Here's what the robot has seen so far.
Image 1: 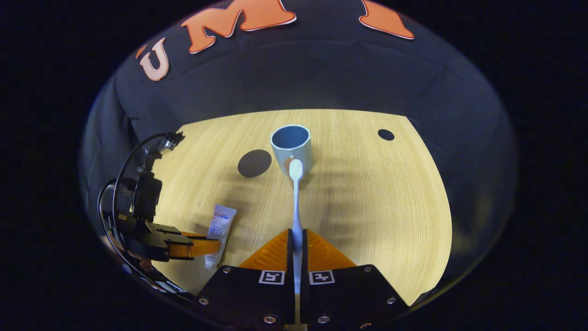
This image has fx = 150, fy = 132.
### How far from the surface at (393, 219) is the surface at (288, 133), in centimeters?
30.6 cm

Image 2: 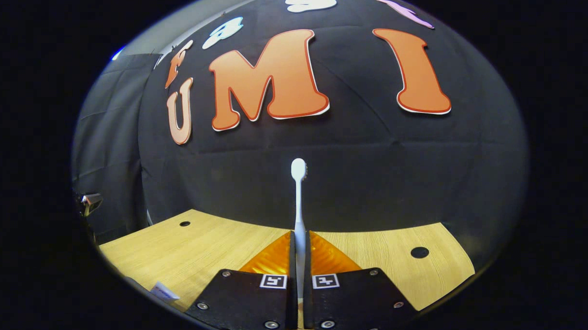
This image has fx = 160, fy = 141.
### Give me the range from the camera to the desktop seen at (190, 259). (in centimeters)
29.2 cm

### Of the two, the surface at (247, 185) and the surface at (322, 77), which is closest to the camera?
the surface at (322, 77)

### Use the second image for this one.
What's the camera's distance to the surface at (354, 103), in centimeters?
29.3 cm

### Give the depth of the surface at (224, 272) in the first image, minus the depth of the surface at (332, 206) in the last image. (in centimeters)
-33.3 cm

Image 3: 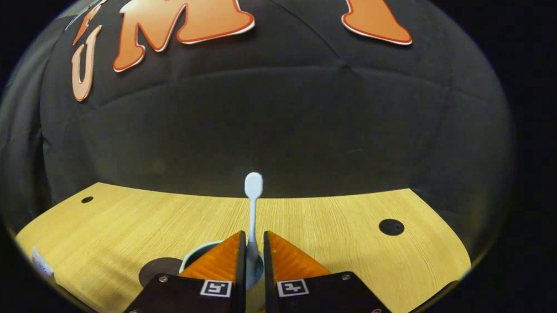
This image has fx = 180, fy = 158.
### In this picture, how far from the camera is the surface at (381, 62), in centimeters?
23.6 cm

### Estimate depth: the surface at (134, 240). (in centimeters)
21.5 cm

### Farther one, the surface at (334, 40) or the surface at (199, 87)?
the surface at (199, 87)

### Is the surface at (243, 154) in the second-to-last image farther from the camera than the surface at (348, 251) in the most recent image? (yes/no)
yes

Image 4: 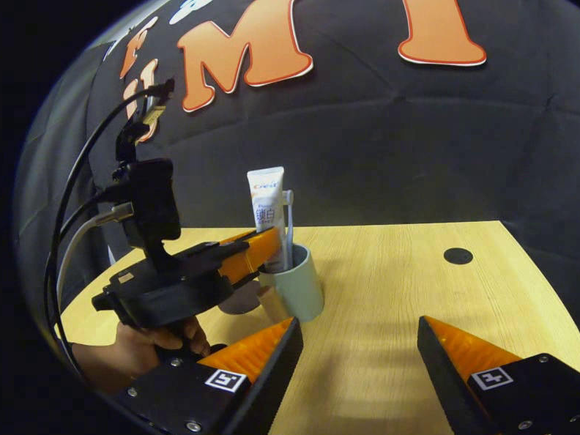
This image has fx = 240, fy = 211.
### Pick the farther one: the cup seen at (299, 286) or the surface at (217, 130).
the surface at (217, 130)

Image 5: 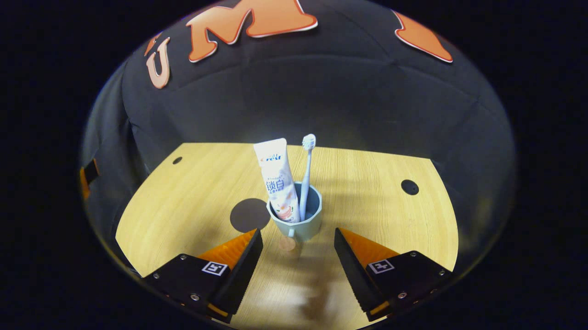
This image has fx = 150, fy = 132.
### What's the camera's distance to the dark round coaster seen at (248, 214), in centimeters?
29.8 cm

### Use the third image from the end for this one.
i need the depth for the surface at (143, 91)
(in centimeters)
27.8 cm

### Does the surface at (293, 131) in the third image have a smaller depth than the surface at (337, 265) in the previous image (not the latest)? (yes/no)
yes

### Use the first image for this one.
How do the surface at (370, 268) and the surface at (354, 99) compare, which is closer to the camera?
the surface at (370, 268)

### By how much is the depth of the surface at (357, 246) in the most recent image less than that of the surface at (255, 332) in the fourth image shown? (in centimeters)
19.3 cm

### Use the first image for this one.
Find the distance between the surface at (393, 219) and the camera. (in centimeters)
23.2 cm

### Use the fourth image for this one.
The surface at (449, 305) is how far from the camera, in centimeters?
23.0 cm

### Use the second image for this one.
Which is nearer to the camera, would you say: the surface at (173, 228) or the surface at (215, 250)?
the surface at (215, 250)

